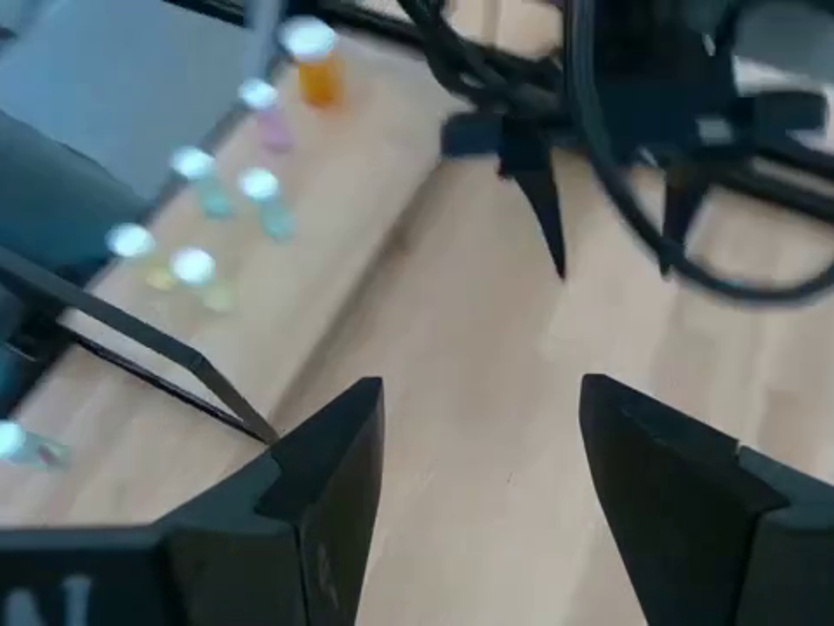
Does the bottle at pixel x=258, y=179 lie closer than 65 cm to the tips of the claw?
yes
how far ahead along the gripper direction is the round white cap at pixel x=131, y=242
31.6 cm
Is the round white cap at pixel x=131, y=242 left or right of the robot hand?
left
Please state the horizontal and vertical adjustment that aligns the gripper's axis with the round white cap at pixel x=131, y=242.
24.1 cm left and 4.4 cm down
